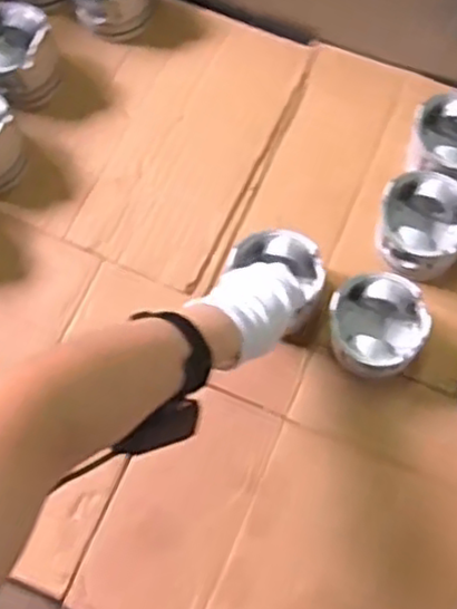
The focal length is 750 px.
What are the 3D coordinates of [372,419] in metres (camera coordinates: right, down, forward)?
(0.147, 0.117, 0.760)

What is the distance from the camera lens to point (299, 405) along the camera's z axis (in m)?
0.772

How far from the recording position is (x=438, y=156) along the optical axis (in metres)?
0.756

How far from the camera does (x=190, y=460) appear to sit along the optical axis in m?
0.764

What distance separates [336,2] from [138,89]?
9.97 inches

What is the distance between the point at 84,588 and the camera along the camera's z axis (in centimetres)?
73.4

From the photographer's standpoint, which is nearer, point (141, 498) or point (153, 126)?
point (141, 498)

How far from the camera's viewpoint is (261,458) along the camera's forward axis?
29.94 inches

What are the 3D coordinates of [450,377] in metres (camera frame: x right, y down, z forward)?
(0.231, 0.076, 0.769)

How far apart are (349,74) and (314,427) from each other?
42.5cm

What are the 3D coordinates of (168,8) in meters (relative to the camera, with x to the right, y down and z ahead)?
(-0.074, -0.367, 0.908)

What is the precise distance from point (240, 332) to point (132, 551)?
0.282 metres

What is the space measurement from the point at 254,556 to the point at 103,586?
14.6 centimetres

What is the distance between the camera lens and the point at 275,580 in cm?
72.3

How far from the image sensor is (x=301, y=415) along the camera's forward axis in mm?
770

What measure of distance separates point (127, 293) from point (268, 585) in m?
0.326

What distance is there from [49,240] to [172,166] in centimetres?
16.0

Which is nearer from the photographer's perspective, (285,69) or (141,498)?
(141,498)

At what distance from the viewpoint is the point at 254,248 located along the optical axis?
2.458 ft

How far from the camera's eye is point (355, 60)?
890 mm
